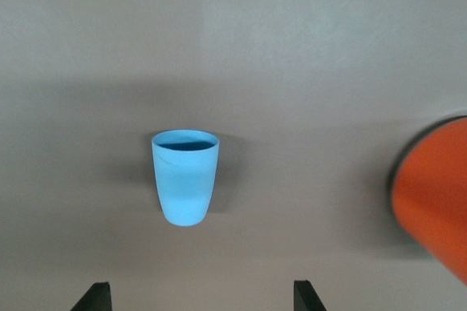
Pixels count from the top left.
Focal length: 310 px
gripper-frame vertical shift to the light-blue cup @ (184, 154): up: 6.0 cm
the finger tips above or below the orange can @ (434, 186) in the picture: below
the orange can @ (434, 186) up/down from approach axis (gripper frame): up: 2.7 cm
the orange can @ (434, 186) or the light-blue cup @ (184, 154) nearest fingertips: light-blue cup
